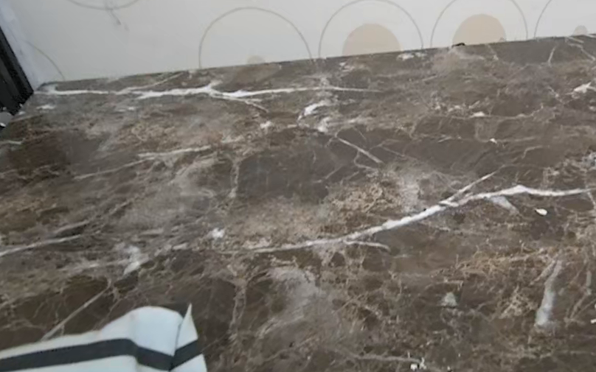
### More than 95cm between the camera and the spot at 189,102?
No

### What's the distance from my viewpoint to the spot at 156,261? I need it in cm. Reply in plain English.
The estimated depth of the spot at 156,261 from the camera is 29.8cm.

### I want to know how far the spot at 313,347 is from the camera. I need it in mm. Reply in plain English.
In camera coordinates, the spot at 313,347 has a depth of 237mm.

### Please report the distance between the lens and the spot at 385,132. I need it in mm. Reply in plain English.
The camera sees the spot at 385,132 at a depth of 352mm.

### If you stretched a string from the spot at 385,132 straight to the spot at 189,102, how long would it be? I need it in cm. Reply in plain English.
The spot at 385,132 and the spot at 189,102 are 16.2cm apart.

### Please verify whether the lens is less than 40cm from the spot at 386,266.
Yes

